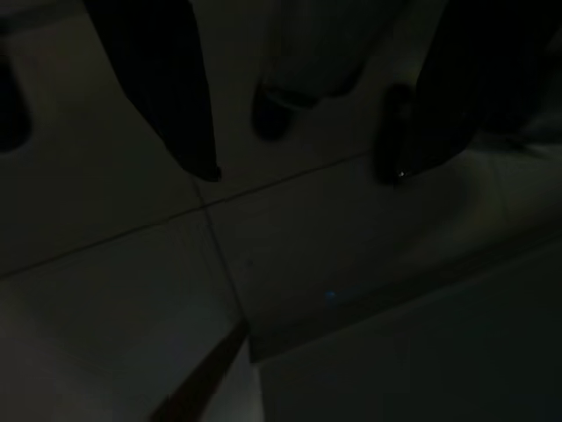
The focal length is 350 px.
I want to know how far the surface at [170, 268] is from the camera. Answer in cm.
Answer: The camera is 64.5cm from the surface at [170, 268].
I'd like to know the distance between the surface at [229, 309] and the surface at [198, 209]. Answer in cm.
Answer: Roughly 19.9cm.
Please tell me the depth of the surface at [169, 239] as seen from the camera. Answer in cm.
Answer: Depth: 64.2cm.
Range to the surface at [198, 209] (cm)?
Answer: 64.4cm.
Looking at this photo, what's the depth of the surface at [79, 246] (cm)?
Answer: Looks like 63.3cm.
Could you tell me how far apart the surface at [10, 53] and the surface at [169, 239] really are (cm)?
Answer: My estimate is 41.8cm.
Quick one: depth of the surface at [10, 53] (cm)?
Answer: The depth is 59.2cm.
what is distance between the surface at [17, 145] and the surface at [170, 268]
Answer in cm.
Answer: I'd say 34.8cm.
